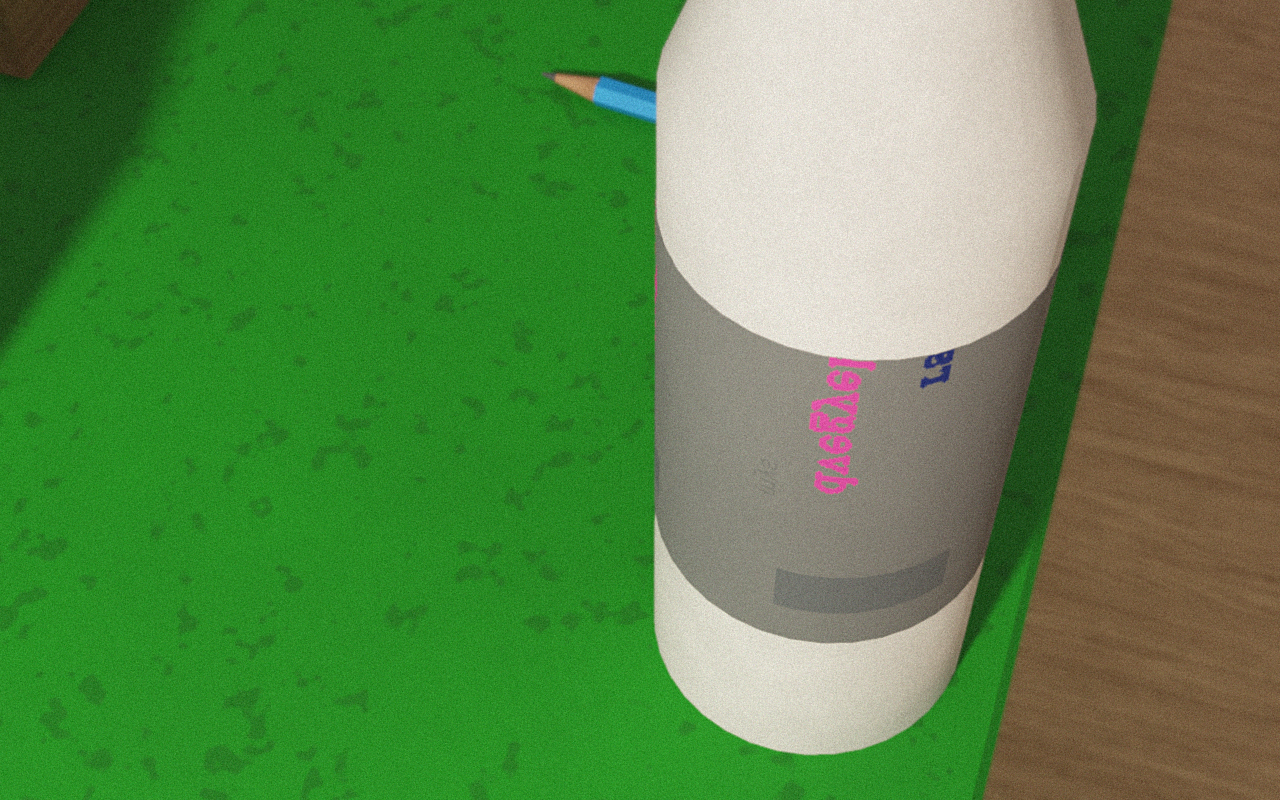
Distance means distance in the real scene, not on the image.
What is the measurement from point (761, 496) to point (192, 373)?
6.48 inches

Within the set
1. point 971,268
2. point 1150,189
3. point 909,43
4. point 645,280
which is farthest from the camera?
point 1150,189

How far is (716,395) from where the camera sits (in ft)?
0.904

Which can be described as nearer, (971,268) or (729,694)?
(971,268)

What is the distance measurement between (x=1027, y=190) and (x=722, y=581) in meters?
0.099

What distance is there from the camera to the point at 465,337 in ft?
1.341

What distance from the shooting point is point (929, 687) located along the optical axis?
0.343m

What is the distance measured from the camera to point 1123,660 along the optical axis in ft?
3.531

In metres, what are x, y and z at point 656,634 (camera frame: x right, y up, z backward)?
(0.003, -0.045, -0.361)

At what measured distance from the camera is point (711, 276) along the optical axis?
25.8 centimetres

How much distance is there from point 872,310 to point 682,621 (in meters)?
0.104

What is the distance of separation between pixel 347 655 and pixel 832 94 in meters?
0.176

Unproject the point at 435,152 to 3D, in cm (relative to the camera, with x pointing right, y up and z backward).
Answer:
(-4.9, 5.9, -44.4)

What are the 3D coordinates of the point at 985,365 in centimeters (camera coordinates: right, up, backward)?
(4.9, 0.5, -26.4)

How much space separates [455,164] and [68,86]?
101mm

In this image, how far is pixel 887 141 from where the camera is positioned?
230 mm

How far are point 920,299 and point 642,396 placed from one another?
0.515ft

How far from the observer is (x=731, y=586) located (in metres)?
0.311

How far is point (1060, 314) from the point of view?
1.353ft

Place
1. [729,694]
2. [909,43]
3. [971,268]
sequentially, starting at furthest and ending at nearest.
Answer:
[729,694]
[971,268]
[909,43]

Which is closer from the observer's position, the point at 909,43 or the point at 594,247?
the point at 909,43

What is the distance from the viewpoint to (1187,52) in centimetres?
139.8
